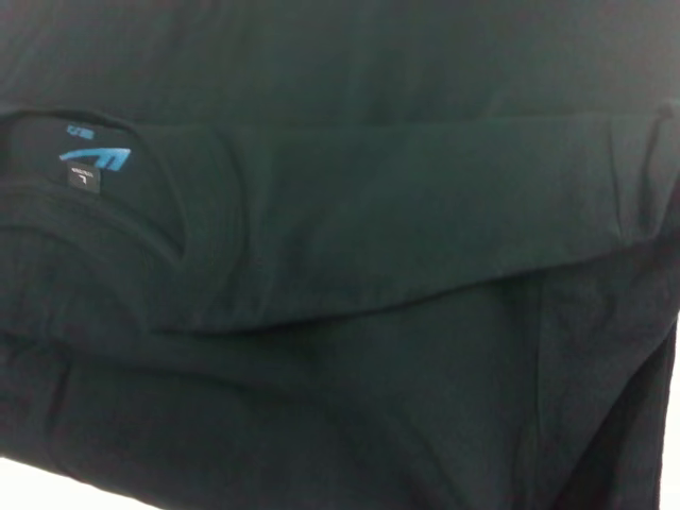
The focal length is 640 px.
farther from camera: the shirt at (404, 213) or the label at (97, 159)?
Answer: The label.
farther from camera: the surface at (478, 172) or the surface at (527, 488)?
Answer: The surface at (478, 172).
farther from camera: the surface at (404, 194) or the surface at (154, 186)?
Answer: The surface at (154, 186).
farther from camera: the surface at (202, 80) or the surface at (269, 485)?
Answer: The surface at (202, 80).
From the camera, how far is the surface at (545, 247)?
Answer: Roughly 246 millimetres.
